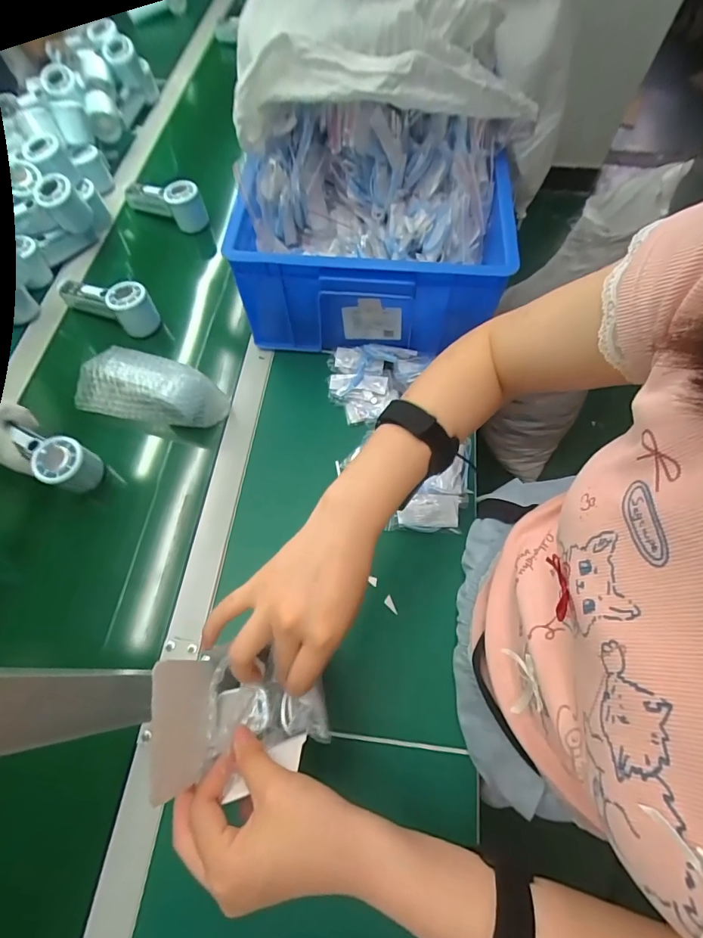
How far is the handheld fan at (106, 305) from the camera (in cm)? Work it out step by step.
Opposite edges: (64, 282), (160, 328)
True size: about 16.0 cm
Apparent size = sqrt((160 - 64)^2 + (328 - 282)^2) = 106 px
Focal length: about 430 px
Distance from the camera = focal length * true size / apparent size = 430 * 16.0 / 106 = 64.9 cm
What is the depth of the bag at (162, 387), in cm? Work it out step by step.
Opposite edges: (79, 373), (229, 409)
True size: about 20.3 cm
Apparent size = sqrt((229 - 79)^2 + (409 - 373)^2) = 154 px
Distance from the camera = focal length * true size / apparent size = 430 * 20.3 / 154 = 56.7 cm
